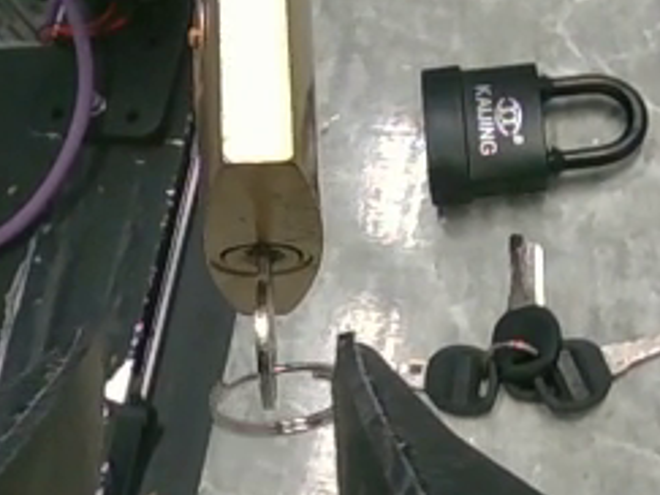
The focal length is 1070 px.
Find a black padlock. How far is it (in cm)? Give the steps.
Pixel: (487, 140)
Opposite edges: (425, 138), (647, 124)
Apparent size = sqrt((647 - 425)^2 + (138 - 124)^2) = 222 px
Real size: about 8.8 cm
Distance = focal length * real size / apparent size = 1070 * 8.8 / 222 = 42.4 cm
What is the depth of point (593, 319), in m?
0.413
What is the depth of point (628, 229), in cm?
42.2
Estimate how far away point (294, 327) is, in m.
0.447
